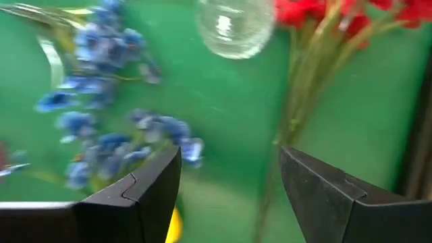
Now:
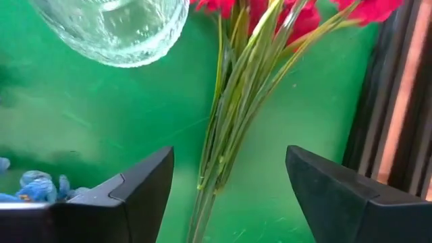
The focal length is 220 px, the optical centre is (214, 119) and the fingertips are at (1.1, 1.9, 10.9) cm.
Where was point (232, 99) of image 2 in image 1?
[301, 79]
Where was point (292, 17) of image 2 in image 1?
[347, 22]
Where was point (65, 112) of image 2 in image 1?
[190, 90]
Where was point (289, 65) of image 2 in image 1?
[346, 54]
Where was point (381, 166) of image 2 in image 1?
out of view
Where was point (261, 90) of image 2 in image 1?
[324, 75]
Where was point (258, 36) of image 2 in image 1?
[322, 36]
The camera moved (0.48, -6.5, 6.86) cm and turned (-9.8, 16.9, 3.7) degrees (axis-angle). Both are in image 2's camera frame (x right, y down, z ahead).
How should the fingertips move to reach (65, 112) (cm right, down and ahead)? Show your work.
Match in image 1: (190, 90)
Lens distortion: small
With the camera's turn undone = (190, 90) rotated by (9.8, -16.9, -3.7) degrees = (114, 50)
Shift in y = 50 − 112 = -62 px
Pixels from centre = 50 − 119 = -69 px
Depth = (focal length × move down − pixels from centre × move ahead) ÷ shift = (220 × (-6.5) − (-69) × 6.86) ÷ (-62) = (-1430 − (-473.34)) ÷ (-62) = -956.66 ÷ (-62) = 15.4 cm
Right of the camera ≈ -10.6 cm
Down from the camera ≈ -0.5 cm
Offset = (right, down, depth) − fingertips = (-10.6, -0.5, 15.4) − (1.1, 1.9, 10.9) = (-11.7, -2.4, 4.5) cm
Between the fingers? no
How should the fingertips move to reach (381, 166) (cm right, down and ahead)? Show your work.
Match in image 1: out of view, so can't triangulate
Depth ≈ 18.7 cm
Right of the camera ≈ 14.4 cm
Down from the camera ≈ 4.0 cm
Offset = (right, down, depth) − fingertips = (14.4, 4.0, 18.7) − (1.1, 1.9, 10.9) = (13.3, 2.1, 7.8) cm
Between the fingers? no
